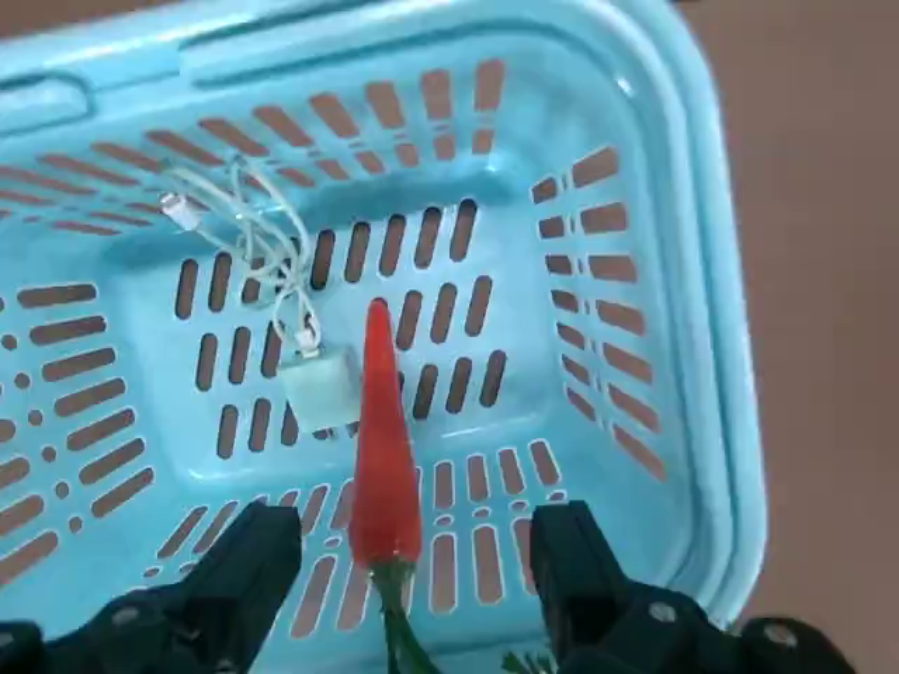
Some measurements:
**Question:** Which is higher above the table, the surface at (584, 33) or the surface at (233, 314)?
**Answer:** The surface at (584, 33)

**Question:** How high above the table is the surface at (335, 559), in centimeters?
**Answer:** About 10cm

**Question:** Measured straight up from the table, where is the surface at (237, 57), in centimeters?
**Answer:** About 18cm

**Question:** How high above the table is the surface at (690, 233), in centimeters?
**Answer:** About 18cm

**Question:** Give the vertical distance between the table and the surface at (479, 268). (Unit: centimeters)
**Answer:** About 0cm

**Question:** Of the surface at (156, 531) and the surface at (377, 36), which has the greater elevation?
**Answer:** The surface at (377, 36)

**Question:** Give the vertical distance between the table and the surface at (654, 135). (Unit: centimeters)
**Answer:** About 17cm

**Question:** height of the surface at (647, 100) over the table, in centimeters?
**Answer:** About 18cm

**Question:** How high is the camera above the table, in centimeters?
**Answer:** About 34cm

